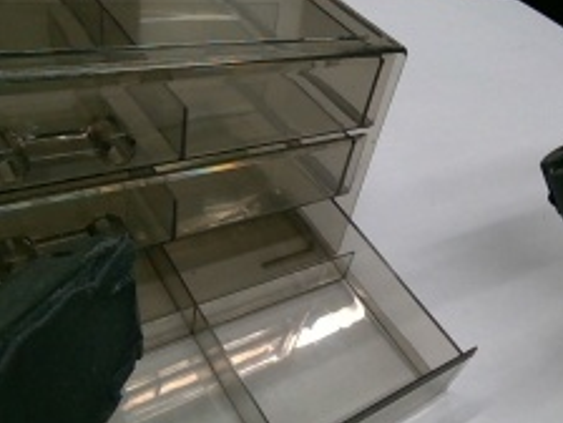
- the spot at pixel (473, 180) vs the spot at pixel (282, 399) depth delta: 14 centimetres
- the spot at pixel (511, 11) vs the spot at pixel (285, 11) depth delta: 39 centimetres
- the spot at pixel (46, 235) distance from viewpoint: 16 centimetres
